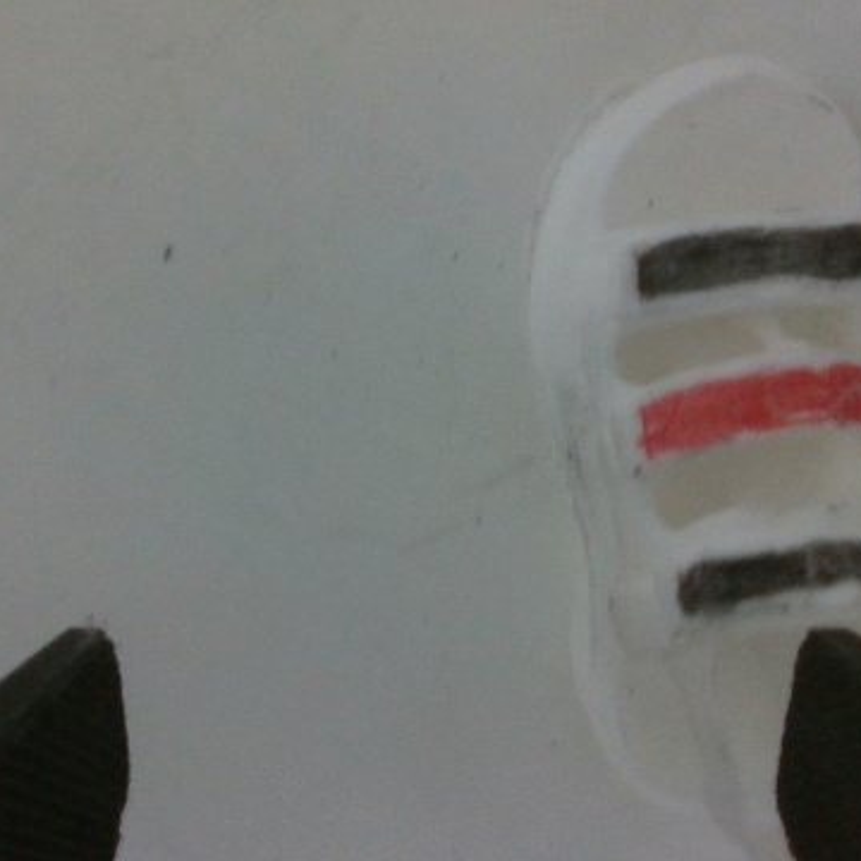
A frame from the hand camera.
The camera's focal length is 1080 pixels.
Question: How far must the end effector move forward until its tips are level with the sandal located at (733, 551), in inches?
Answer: 2 in

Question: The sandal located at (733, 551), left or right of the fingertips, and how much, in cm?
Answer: 5 cm right

